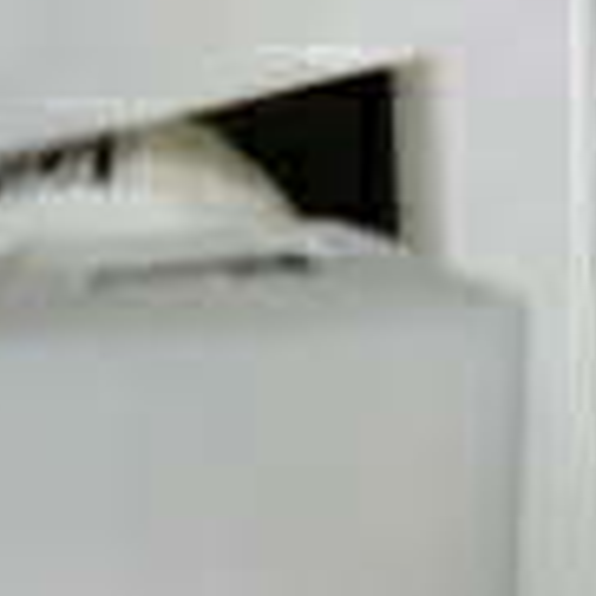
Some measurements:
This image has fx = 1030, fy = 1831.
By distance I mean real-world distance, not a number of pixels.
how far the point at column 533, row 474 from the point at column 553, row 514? Approx. 4 mm.
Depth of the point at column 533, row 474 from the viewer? Approx. 141 mm.
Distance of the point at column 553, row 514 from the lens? Approx. 142 mm.
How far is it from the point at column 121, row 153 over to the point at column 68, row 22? Approx. 12 mm.
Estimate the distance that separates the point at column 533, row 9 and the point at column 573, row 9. Approx. 5 mm.
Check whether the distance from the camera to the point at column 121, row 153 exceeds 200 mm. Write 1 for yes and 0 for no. 0
